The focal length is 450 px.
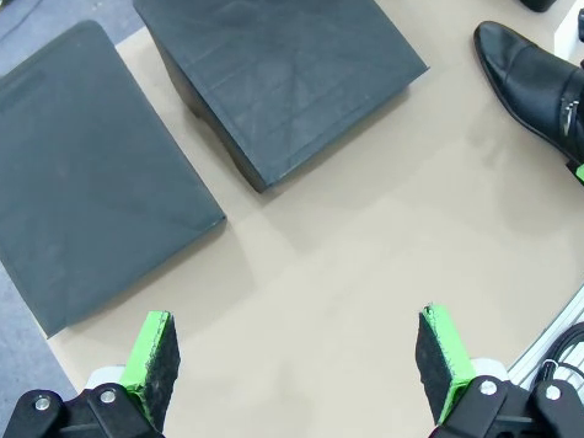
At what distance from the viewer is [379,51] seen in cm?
43.3

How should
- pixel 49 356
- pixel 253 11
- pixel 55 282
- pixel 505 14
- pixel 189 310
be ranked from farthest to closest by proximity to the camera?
pixel 49 356, pixel 505 14, pixel 189 310, pixel 253 11, pixel 55 282

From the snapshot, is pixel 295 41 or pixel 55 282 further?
pixel 295 41

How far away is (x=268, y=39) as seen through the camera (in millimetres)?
416

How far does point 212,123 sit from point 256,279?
0.552ft

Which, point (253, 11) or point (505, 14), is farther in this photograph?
point (505, 14)

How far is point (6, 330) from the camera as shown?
1.273m

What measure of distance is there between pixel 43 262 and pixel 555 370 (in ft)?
2.161

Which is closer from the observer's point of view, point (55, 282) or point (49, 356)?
point (55, 282)

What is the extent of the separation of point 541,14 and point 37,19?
187.9 cm

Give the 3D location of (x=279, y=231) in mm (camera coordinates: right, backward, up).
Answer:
(-13, -463, -14)

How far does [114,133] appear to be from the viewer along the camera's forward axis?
1.279ft

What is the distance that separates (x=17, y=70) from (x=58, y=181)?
0.128 meters

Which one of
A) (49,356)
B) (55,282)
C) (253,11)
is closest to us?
(55,282)

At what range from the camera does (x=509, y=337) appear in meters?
0.433

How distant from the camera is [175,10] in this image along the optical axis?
1.316 feet

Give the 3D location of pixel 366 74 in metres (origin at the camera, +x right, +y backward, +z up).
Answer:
(0.077, -0.431, 0.146)

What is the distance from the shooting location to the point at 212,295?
44.9cm

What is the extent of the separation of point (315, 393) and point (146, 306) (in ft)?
0.640

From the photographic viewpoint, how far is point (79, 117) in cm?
38.5

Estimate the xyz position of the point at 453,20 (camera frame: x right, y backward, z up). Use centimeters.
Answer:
(21.6, -52.3, 26.1)

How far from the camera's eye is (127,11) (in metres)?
1.543

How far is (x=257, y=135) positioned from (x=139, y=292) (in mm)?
206
